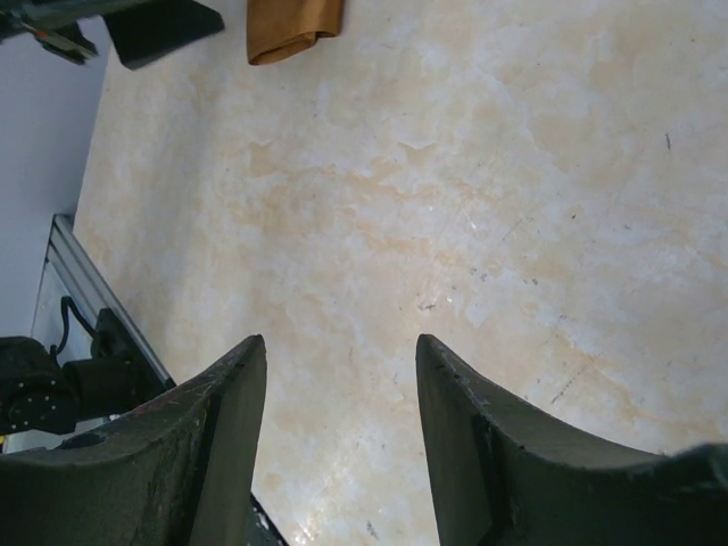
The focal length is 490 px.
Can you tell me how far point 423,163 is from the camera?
29.4 cm

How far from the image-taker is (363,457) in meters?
0.327

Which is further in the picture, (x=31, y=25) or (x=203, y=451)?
(x=31, y=25)

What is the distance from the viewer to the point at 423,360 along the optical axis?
0.137 metres

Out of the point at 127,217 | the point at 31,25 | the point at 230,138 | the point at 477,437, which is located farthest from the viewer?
the point at 127,217

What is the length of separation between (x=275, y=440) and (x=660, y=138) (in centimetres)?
32.4

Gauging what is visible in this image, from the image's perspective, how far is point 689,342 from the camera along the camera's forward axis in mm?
210

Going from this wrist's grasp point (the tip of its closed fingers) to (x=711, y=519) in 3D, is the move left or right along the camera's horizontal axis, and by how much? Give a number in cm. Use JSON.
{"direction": "right", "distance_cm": 3.1}

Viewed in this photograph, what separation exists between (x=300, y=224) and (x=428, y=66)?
0.140m

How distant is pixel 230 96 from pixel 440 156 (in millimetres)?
221

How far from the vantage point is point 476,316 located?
27.4 centimetres

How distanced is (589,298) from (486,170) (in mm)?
86

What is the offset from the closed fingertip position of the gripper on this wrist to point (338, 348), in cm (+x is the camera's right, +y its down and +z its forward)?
(-1.1, 3.1, 19.2)

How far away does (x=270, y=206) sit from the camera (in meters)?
0.385

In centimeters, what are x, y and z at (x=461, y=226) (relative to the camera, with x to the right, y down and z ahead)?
(5.5, -2.6, 27.9)

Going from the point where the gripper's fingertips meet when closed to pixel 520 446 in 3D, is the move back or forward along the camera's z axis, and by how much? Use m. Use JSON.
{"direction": "back", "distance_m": 0.080}

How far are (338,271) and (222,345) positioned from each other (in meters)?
0.153

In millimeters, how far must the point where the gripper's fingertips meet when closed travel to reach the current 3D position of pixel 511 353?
142

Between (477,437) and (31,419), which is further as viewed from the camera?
(31,419)

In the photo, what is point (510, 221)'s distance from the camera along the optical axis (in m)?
0.260

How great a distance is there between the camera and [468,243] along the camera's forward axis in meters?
0.276

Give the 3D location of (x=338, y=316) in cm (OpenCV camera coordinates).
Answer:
(-1.8, 3.0, 34.1)

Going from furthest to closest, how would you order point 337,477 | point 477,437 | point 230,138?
1. point 230,138
2. point 337,477
3. point 477,437

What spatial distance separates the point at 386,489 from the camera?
1.035ft

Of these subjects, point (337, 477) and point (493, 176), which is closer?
point (493, 176)

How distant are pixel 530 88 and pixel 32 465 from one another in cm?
26.4

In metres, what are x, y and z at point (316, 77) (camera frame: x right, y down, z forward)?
(-0.034, -0.139, 0.350)
